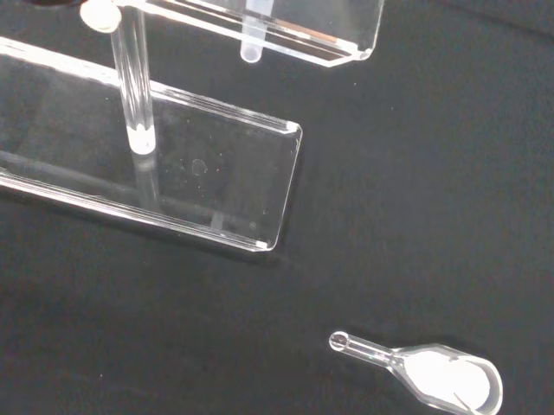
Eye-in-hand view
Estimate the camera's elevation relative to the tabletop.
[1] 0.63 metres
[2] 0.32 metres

2

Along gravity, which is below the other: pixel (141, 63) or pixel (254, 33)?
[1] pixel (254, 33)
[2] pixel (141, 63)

2

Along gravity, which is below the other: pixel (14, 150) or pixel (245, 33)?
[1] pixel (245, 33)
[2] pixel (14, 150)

2

